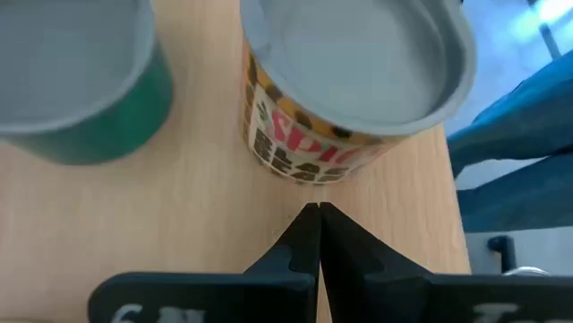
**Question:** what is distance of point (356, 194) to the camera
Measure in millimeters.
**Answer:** 129 millimeters.

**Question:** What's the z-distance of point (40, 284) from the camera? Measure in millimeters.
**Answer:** 95 millimeters.

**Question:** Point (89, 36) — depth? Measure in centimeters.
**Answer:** 9.9 centimeters.

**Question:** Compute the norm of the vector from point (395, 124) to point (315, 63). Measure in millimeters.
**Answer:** 26 millimeters.

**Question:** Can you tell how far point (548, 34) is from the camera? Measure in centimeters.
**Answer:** 157.2 centimeters.

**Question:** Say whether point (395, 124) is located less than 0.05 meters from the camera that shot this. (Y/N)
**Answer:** N.

